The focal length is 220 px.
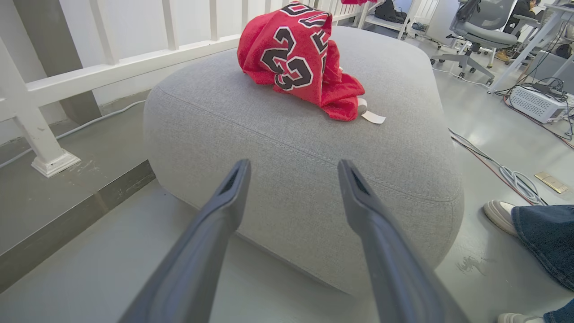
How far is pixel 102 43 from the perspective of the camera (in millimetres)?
494

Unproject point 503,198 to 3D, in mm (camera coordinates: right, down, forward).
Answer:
(821, 175, 802)

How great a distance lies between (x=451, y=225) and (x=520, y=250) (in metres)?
0.658

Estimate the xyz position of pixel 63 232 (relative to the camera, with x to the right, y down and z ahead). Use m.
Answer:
(-0.473, 0.170, 0.434)

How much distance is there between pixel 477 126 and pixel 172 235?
1.652 m

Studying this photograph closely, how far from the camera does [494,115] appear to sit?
1.523 meters

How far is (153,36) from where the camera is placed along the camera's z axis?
0.656 m

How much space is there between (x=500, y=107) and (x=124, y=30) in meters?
2.424

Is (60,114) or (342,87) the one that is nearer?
(342,87)

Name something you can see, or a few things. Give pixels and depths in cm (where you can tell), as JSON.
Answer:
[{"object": "red jersey", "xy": [292, 58], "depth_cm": 27.3}, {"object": "office chair", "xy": [484, 32]}, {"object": "grey seat", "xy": [292, 147]}]

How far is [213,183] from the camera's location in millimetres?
331

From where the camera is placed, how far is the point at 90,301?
0.377m

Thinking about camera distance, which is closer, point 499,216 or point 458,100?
point 499,216

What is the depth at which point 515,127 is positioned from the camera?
1.416m

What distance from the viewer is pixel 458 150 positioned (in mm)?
1017

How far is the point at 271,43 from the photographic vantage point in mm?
276

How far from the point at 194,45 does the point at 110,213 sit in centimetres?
54.2

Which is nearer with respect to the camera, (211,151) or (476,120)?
(211,151)
